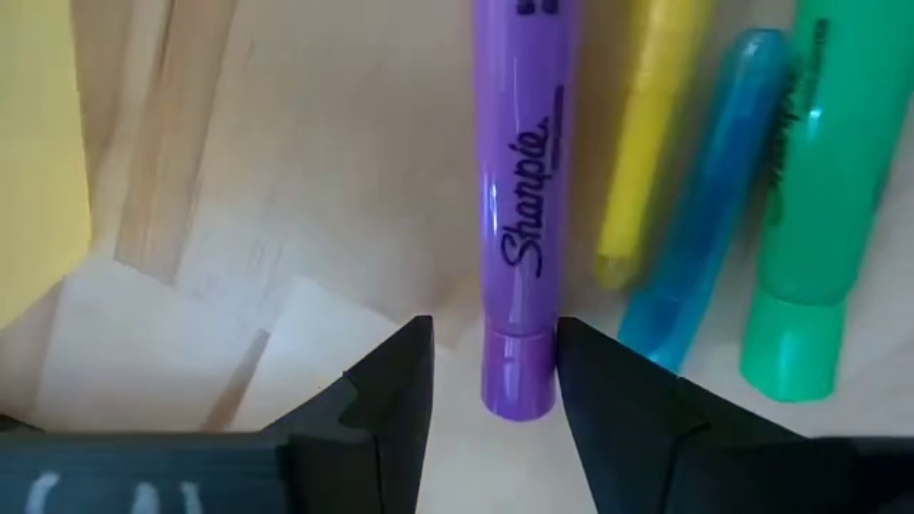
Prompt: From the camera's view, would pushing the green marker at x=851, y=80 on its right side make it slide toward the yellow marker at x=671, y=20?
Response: yes

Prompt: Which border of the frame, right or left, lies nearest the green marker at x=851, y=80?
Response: right

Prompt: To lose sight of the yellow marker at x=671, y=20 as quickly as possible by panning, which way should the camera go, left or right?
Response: left

